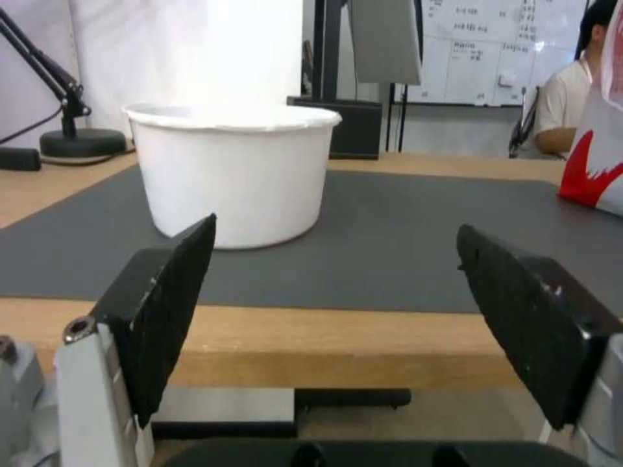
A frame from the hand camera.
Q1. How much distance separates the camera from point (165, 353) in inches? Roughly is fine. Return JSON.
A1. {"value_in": 4}

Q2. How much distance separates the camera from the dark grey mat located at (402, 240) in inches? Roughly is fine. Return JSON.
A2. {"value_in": 14}

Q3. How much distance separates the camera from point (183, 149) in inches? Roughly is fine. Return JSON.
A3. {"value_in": 11}

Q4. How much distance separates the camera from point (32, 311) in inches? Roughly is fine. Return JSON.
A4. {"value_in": 9}

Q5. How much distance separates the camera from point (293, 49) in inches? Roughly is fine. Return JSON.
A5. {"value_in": 31}

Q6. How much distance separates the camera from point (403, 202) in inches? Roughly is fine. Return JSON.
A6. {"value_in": 18}

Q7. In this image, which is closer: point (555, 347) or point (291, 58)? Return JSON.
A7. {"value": "point (555, 347)"}

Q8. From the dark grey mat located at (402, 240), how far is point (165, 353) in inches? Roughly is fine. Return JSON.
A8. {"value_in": 12}

